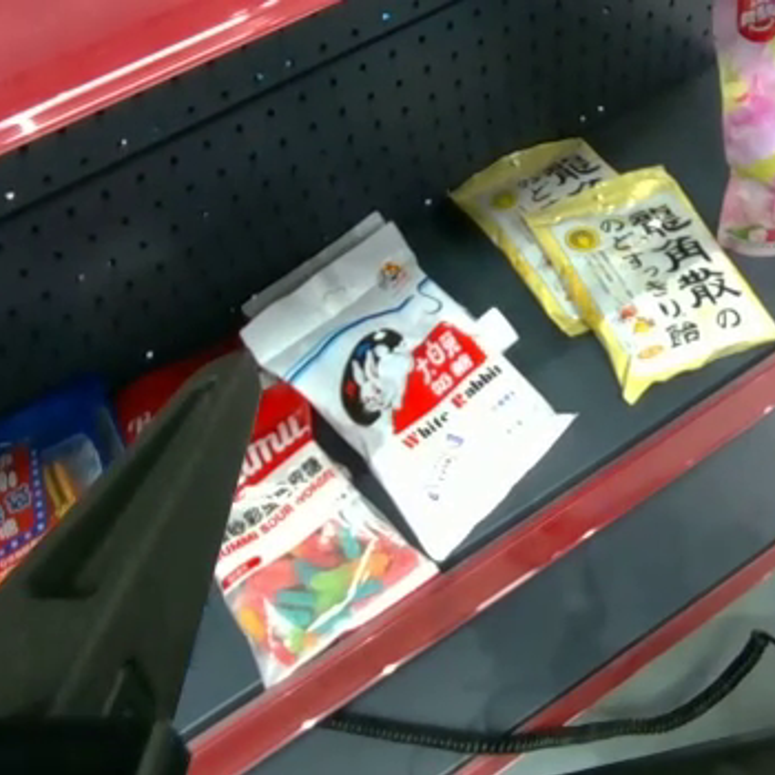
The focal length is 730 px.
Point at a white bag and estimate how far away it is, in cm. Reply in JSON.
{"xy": [364, 335], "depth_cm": 53.0}
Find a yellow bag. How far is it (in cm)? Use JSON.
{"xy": [674, 311], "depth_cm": 54.4}
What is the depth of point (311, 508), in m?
0.48
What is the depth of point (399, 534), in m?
0.49
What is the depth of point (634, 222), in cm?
59.3
